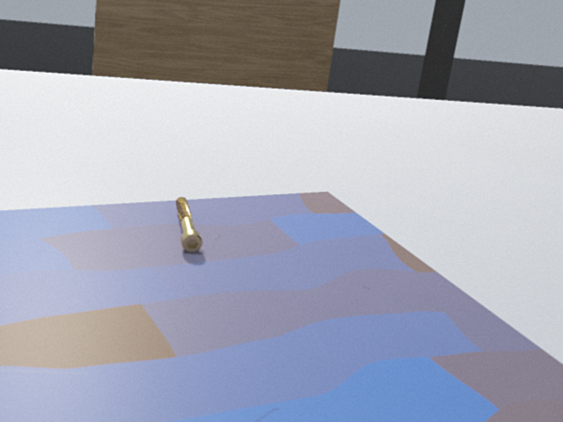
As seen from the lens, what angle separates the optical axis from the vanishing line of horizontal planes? About 21 degrees.
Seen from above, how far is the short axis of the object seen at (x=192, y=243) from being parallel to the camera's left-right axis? About 15 degrees.
